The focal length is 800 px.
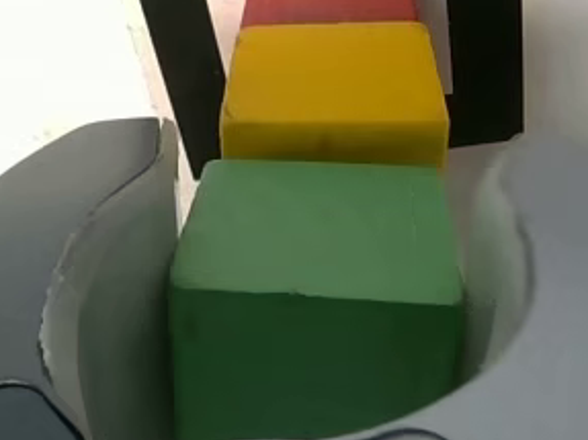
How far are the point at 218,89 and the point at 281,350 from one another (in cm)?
13.2

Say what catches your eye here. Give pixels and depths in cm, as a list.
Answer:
- green cube (318, 295): 10.9 cm

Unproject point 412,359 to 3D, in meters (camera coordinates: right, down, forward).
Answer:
(0.016, 0.019, 0.113)

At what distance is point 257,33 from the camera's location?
0.551 feet

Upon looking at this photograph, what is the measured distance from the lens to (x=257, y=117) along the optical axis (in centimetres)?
14.3

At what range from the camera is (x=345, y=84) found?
0.151m

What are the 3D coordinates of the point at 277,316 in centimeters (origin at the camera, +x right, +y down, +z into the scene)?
(-0.3, 1.3, 11.1)

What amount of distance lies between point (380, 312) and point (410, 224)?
19mm

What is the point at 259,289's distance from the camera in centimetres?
11.0

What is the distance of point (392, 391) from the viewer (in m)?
0.115

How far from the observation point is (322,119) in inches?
5.61

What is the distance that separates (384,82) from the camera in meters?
0.152

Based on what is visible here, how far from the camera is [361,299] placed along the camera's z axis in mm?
109

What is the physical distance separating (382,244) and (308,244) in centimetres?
1.1

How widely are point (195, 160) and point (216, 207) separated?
124mm
